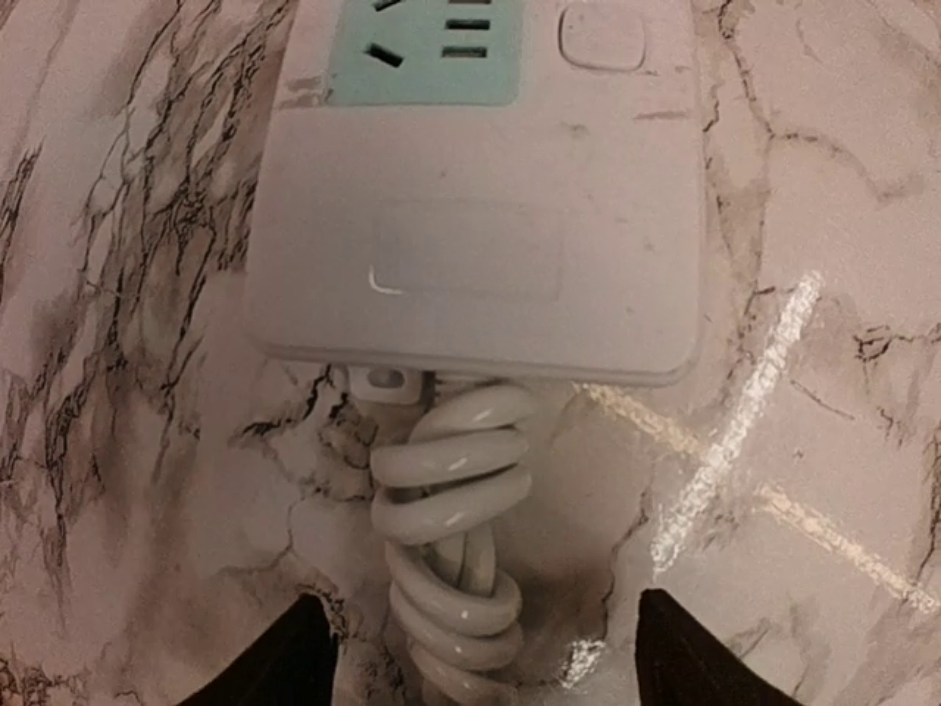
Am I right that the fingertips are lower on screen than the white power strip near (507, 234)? yes
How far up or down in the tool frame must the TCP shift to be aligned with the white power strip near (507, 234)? up by 7.4 centimetres
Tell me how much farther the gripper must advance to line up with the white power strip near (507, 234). ~1.3 centimetres
